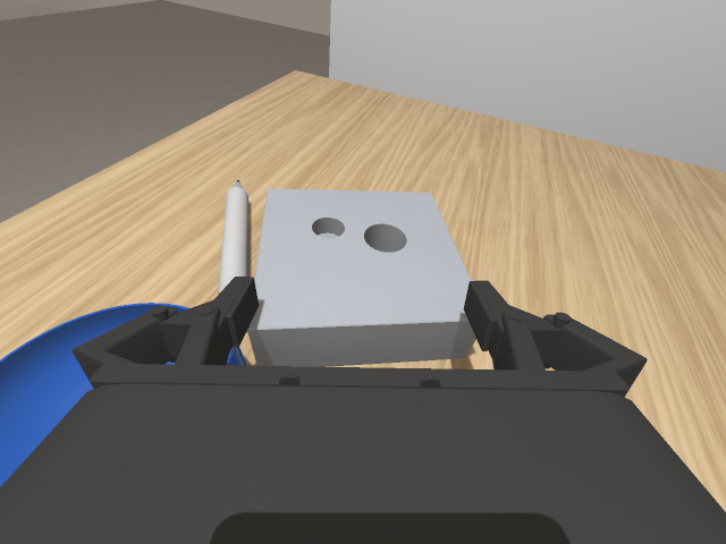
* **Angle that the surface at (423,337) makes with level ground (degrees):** 90
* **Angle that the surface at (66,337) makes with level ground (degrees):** 82
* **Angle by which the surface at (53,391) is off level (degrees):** 38
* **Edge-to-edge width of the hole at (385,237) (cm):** 2.4
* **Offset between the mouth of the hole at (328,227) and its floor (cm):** 1.2
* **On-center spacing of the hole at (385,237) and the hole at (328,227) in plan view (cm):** 3.2
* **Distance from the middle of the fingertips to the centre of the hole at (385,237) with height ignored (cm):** 5.5
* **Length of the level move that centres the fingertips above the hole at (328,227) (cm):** 6.1
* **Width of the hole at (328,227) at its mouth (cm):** 1.8
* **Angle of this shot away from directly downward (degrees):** 44
